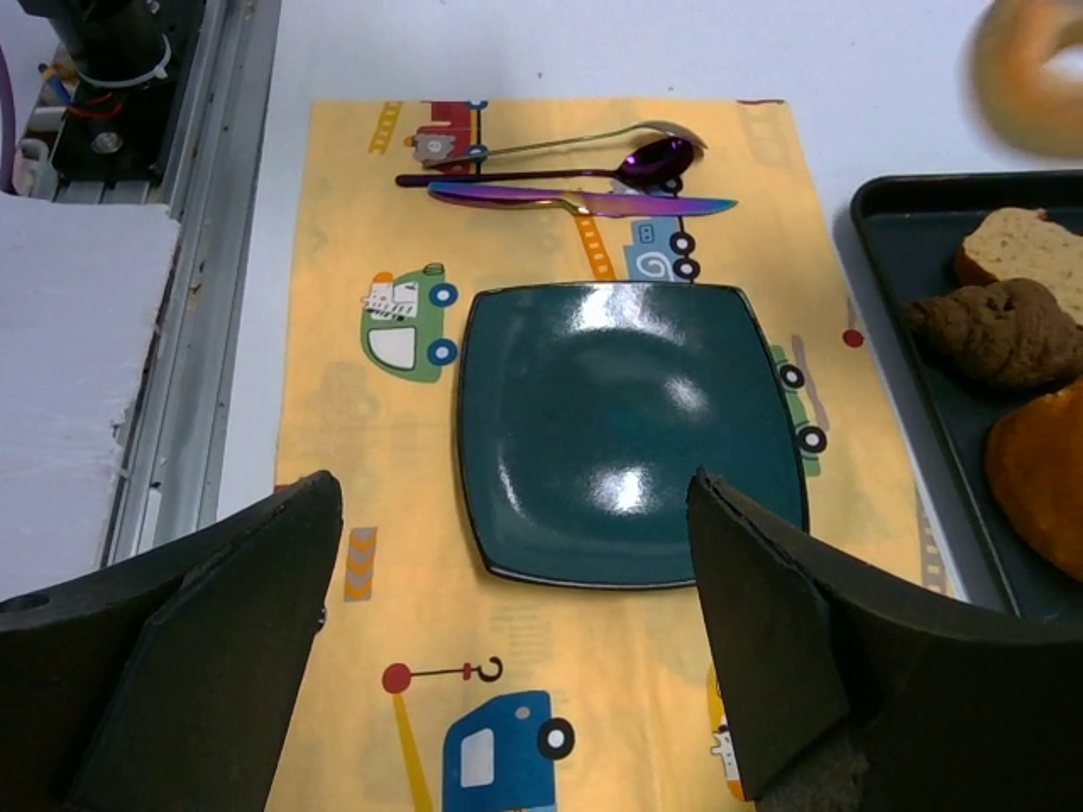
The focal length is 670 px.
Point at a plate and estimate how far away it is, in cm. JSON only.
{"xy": [603, 389], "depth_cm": 37.8}
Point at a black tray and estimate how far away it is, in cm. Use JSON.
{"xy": [911, 220], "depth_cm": 47.5}
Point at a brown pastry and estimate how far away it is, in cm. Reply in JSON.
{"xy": [1006, 334], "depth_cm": 38.3}
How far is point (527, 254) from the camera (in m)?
0.439
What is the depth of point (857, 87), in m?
0.540
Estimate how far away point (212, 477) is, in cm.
36.1
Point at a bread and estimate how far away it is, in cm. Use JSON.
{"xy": [1036, 444], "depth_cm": 35.5}
